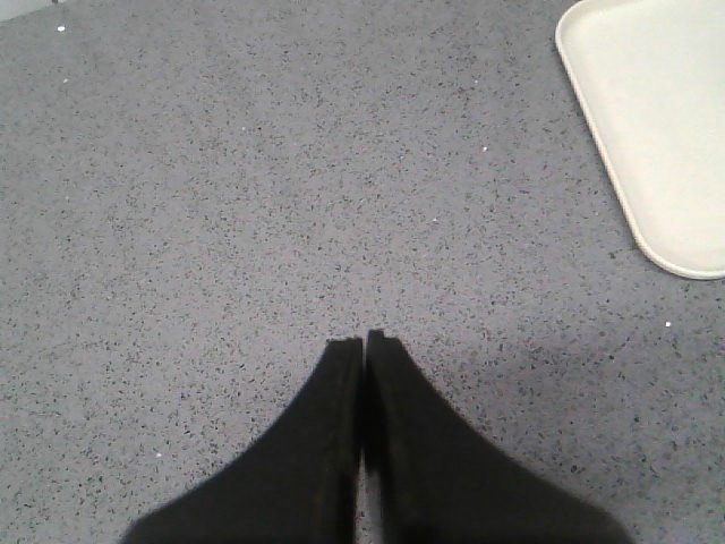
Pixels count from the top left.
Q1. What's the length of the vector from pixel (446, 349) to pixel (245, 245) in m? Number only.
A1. 0.160

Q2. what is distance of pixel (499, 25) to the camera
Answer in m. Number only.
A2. 0.424

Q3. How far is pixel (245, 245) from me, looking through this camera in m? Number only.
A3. 0.391

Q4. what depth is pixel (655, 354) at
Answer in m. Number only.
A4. 0.297

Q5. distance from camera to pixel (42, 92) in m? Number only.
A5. 0.519

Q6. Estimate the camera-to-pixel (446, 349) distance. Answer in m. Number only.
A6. 0.325

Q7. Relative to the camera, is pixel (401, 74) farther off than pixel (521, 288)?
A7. yes

